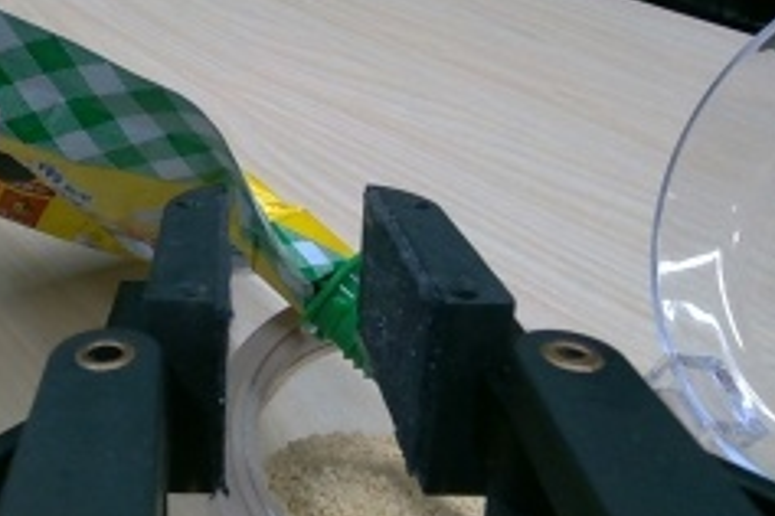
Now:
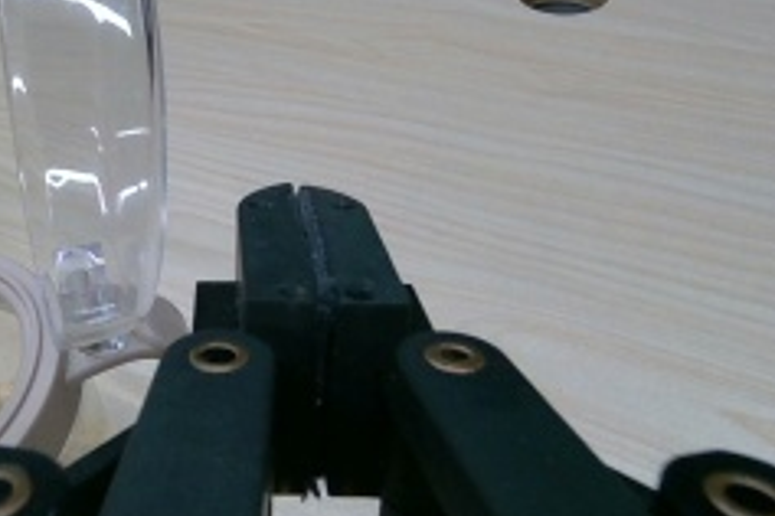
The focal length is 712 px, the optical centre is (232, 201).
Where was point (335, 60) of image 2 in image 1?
[663, 158]
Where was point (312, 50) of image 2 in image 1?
[634, 139]
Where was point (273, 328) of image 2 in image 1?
on the gripper
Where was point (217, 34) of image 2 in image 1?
[521, 92]
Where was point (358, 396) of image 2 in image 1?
on the gripper
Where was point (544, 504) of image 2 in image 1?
on the gripper
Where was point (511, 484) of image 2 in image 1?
on the gripper
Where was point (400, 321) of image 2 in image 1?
on the gripper
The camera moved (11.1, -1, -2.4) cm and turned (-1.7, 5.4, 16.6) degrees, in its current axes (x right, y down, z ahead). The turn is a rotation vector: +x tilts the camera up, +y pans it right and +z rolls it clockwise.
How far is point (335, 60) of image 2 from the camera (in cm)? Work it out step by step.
In image 1: (663, 158)
Lens distortion: small
Without the rotation = (663, 158) rotated by (1.7, -5.4, -16.6) degrees = (547, 33)
Disparity in x = 547 − 335 = 212 px
Pixels from centre = 547 − 232 = 315 px
Depth = (focal length × move right − pixels from centre × move ahead) / disparity = (712 × 11.1 − 315 × (-2.4)) / 212 = (7903.2 − (-756)) / 212 = 8659.2 / 212 = 40.8 cm
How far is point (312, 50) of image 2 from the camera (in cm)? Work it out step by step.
In image 1: (634, 139)
Lens distortion: small
Without the rotation = (634, 139) rotated by (1.7, -5.4, -16.6) degrees = (517, 23)
Disparity in x = 517 − 312 = 205 px
Pixels from centre = 517 − 232 = 285 px
Depth = (focal length × move right − pixels from centre × move ahead) / disparity = (712 × 11.1 − 285 × (-2.4)) / 205 = (7903.2 − (-684)) / 205 = 8587.2 / 205 = 41.9 cm
